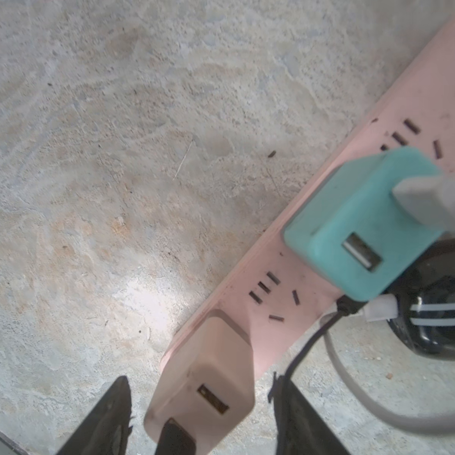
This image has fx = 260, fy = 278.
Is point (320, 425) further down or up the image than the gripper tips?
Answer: down
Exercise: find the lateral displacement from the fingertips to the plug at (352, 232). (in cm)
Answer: right 4.3 cm
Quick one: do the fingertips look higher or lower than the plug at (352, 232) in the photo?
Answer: lower
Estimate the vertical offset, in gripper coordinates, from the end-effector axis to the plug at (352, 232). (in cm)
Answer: up 5.7 cm
